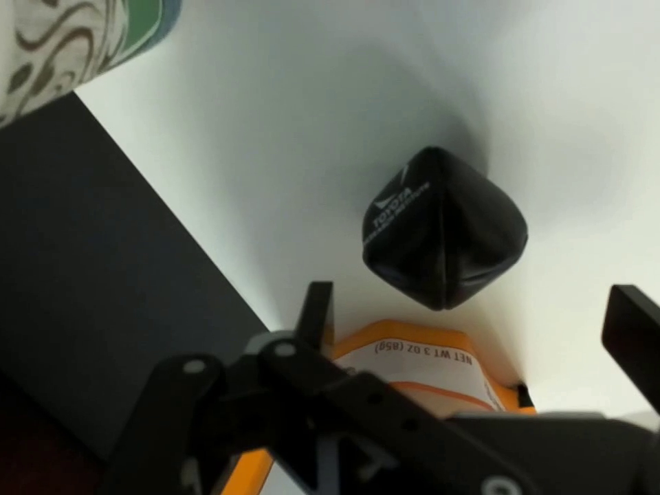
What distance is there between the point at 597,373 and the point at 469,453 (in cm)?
20.8

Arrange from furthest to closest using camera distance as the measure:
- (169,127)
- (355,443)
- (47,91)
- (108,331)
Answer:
(108,331), (169,127), (47,91), (355,443)

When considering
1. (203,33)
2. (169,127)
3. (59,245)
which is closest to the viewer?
(203,33)

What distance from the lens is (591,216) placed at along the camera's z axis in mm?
207

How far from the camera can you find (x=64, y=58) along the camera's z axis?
12.4 cm

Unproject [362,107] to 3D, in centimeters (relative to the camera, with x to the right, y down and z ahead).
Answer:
(1.3, -5.6, 20.1)

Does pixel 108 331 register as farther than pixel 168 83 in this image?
Yes

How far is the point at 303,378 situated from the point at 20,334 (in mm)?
632

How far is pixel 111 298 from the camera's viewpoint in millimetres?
572

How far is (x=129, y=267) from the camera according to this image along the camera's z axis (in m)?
0.550

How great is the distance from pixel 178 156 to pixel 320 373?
150 mm

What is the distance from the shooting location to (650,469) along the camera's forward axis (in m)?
0.069

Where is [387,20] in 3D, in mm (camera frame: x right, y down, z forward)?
(21, -83, 185)

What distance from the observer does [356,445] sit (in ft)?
0.286

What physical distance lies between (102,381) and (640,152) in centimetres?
63.5

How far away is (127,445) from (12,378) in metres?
0.690

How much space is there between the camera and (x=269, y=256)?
0.243 m

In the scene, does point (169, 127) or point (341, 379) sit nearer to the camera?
point (341, 379)

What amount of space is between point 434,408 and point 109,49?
0.163m

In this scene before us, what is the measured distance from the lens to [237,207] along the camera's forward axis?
0.233m

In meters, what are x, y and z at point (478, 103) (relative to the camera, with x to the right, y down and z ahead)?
(0.058, -0.056, 0.193)

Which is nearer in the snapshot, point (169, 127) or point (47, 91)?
point (47, 91)

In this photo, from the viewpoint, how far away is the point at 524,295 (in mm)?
231
